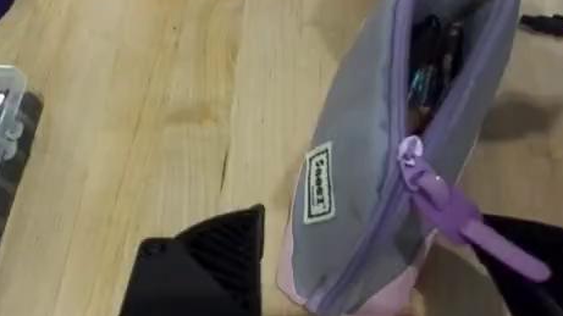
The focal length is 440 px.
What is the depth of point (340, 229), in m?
0.205
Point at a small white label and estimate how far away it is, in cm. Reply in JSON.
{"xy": [319, 190], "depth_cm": 22.1}
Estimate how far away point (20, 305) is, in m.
0.267
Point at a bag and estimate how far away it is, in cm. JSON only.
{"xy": [375, 200], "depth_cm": 18.6}
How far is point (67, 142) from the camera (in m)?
0.309
